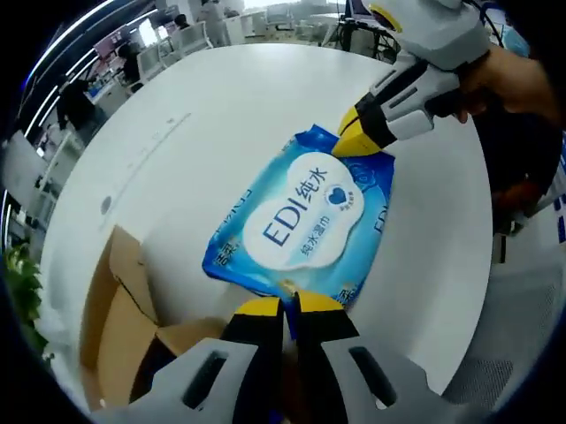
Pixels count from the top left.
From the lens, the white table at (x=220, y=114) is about 275 millimeters away.
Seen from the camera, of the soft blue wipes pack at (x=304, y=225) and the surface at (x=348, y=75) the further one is the surface at (x=348, y=75).
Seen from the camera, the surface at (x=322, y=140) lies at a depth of 171 millimeters.
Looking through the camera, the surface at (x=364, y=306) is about 145 millimeters away.
